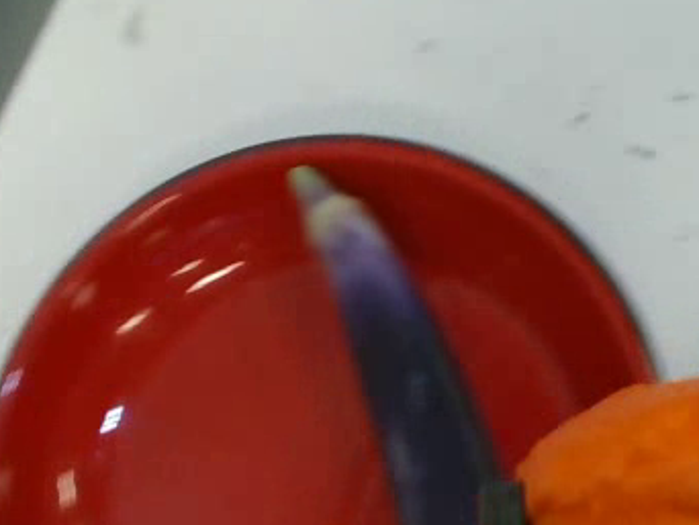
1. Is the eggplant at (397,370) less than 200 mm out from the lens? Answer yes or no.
No.
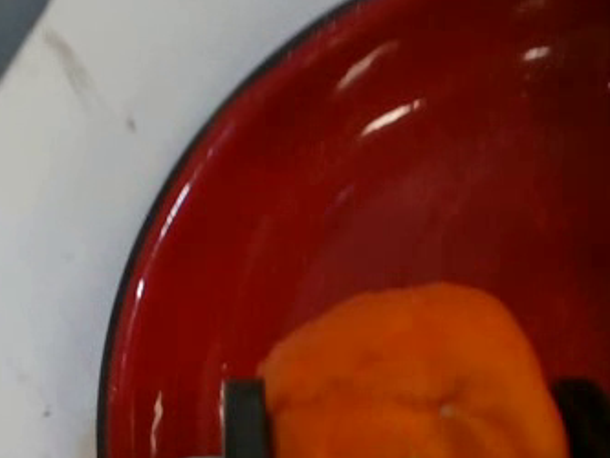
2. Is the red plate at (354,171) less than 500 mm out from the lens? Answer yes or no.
Yes.
